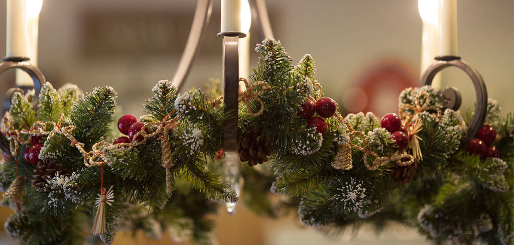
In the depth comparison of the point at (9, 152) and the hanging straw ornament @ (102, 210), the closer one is the hanging straw ornament @ (102, 210).
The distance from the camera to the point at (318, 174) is 79.1 centimetres.
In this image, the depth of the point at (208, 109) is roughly 69.7 centimetres.
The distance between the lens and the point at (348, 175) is 78.0 centimetres.
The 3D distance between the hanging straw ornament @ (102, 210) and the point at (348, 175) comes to 32.6 centimetres.
